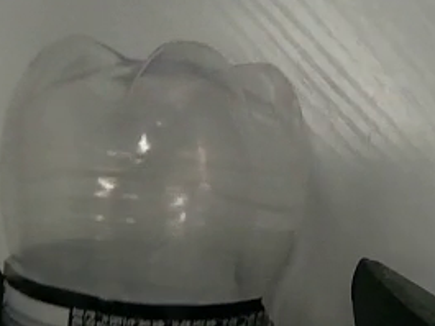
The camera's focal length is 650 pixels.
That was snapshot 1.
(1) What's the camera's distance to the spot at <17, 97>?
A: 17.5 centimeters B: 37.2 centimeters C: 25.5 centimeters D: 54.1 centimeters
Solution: A
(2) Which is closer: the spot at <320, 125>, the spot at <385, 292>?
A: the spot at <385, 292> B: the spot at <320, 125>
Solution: A
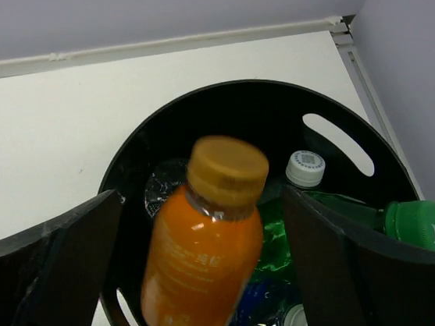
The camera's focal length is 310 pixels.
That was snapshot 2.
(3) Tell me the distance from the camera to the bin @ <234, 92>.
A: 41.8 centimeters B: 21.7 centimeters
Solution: B
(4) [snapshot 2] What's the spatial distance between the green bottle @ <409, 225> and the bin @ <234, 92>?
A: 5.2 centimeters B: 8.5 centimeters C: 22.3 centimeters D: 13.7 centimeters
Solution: D
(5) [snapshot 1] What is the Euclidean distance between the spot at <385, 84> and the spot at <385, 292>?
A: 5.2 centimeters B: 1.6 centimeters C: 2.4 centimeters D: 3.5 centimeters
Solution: A
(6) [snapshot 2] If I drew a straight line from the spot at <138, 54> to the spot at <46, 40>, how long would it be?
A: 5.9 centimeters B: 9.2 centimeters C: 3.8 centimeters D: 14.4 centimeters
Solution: D
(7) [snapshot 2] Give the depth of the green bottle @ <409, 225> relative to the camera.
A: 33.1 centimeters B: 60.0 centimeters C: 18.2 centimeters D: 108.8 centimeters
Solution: C
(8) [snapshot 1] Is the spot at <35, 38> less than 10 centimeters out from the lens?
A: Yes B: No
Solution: B
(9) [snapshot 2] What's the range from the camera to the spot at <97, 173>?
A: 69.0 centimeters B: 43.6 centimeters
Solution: B
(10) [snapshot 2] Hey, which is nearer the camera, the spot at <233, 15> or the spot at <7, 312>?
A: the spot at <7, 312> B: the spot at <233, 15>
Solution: A
